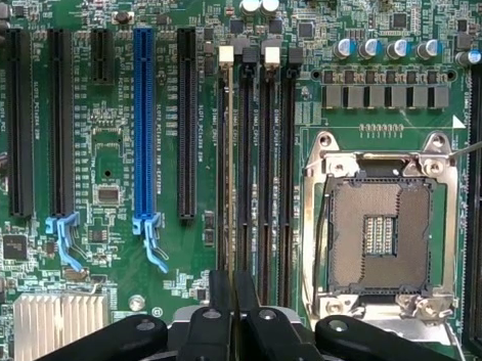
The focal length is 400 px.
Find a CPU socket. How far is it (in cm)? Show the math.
Location: (381, 234)
Edges: (379, 320), (380, 151)
Span in pixels = √((380 - 379)² + (320 - 151)²) = 169 px
Real span ≈ 8.4 cm
Depth = focal length × real span / span in pixels = 400 × 8.4 / 169 = 19.9 cm
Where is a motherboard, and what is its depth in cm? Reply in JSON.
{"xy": [111, 178], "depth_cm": 20.1}
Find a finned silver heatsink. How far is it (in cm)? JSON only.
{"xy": [59, 326], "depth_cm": 19.8}
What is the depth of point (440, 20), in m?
0.197
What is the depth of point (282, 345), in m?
0.093
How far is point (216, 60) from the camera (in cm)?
19.8
